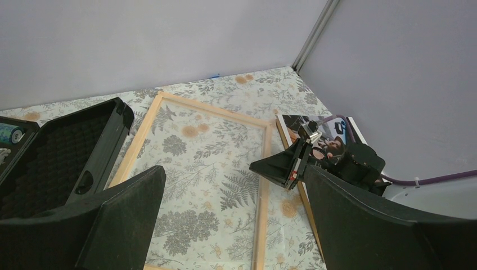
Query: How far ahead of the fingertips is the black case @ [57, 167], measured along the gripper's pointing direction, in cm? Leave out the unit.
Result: 13.6
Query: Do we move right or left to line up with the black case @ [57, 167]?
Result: left
